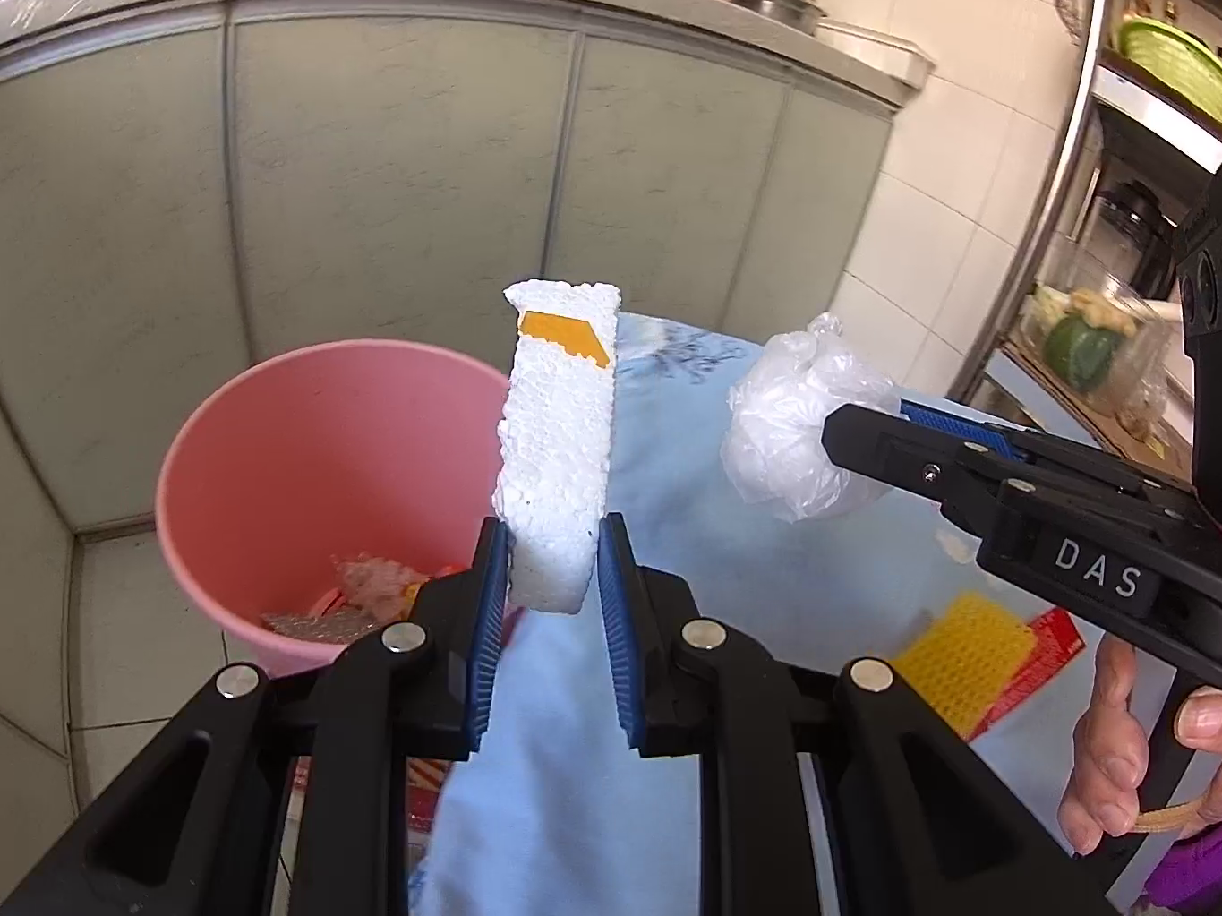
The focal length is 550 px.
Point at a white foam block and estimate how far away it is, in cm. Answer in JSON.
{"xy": [559, 432], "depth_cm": 13.2}
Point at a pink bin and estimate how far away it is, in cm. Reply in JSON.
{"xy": [309, 450], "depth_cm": 35.9}
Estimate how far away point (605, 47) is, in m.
0.57
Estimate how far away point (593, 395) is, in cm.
14.2
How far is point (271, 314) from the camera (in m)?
0.59
